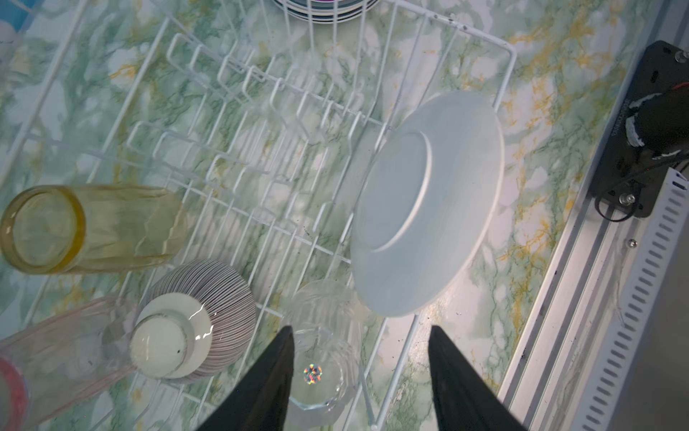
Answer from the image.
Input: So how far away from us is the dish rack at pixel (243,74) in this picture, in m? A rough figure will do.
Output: 0.30m
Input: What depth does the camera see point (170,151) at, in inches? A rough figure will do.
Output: 12in
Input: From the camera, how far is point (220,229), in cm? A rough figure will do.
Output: 29cm
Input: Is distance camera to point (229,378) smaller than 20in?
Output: Yes
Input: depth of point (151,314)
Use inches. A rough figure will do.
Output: 8in
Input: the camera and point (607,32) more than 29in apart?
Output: No
